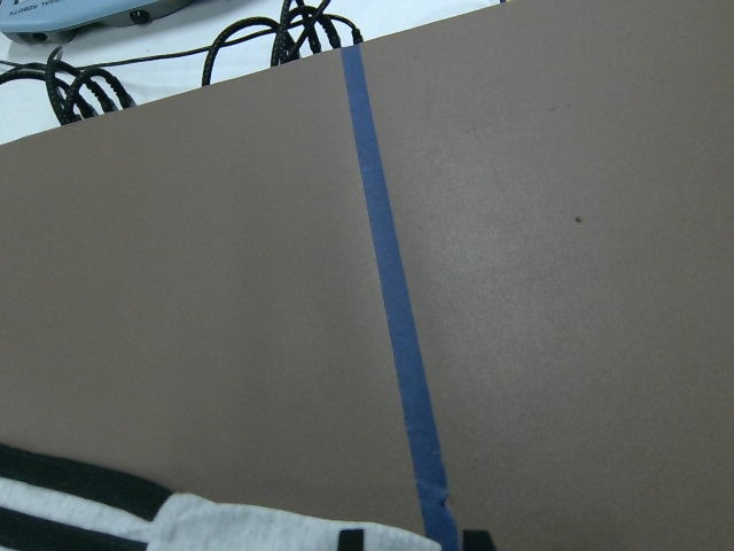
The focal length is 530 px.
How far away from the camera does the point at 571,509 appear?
0.537ft

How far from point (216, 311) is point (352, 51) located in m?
0.157

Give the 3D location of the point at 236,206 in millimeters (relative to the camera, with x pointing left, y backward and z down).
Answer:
(62, -248, -32)

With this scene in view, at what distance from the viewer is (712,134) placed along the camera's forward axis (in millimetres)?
217

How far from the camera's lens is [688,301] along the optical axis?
0.187 metres

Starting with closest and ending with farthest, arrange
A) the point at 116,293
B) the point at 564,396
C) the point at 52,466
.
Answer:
the point at 564,396, the point at 52,466, the point at 116,293

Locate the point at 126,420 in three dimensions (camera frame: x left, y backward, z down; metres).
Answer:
(0.095, -0.208, 0.058)

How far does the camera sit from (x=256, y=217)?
243 millimetres

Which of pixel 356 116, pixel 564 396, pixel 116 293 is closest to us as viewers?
pixel 564 396

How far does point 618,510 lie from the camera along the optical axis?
0.529 ft

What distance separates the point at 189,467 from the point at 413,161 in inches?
6.14

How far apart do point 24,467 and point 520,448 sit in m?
0.184

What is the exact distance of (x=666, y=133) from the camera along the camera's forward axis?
0.726 feet

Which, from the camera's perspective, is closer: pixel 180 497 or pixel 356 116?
pixel 180 497

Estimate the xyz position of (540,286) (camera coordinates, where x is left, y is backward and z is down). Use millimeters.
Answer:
(-65, -200, 5)

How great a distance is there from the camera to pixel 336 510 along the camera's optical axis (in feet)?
0.580

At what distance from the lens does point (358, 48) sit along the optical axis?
0.282 metres

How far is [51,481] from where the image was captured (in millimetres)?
197

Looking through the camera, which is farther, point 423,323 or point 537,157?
point 537,157

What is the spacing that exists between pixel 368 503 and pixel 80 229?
193 mm

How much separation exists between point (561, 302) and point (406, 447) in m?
0.077

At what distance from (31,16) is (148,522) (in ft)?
1.724

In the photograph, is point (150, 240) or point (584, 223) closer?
point (584, 223)
